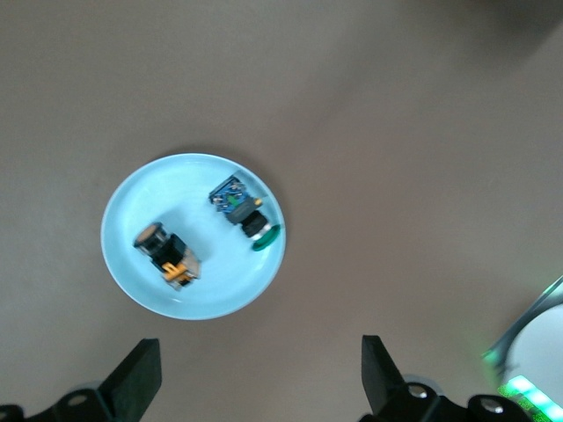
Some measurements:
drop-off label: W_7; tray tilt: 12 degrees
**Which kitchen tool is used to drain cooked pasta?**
a colander

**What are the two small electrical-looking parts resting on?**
a light blue plate

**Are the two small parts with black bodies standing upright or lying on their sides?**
lying on their sides

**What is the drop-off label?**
W_7

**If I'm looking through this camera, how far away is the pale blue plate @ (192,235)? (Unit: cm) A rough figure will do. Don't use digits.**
Thirty-seven centimetres.

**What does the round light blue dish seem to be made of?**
plastic

